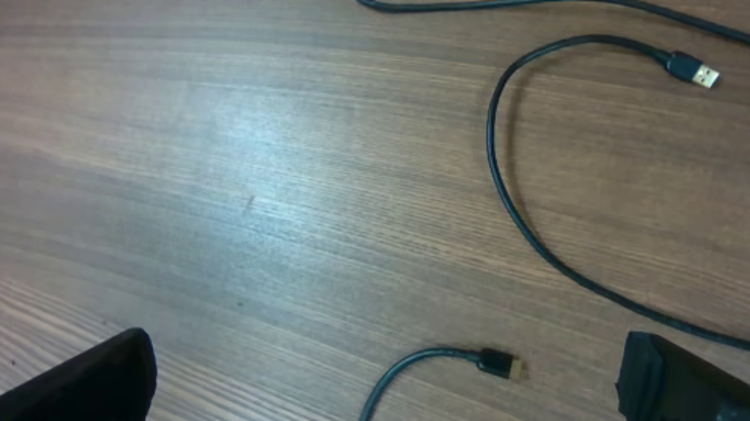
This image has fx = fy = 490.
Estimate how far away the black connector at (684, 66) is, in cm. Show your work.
True span ≈ 3.3 cm
Opposite edges: (669, 59), (714, 81)
Span in the image = √((714 − 669)² + (81 − 59)²) = 50 px
Distance from the camera = focal length × true span / span in the image = 490 × 3.3 / 50 = 32.3 cm
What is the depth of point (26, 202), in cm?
47.9
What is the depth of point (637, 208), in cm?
32.4
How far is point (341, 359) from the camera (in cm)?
35.2
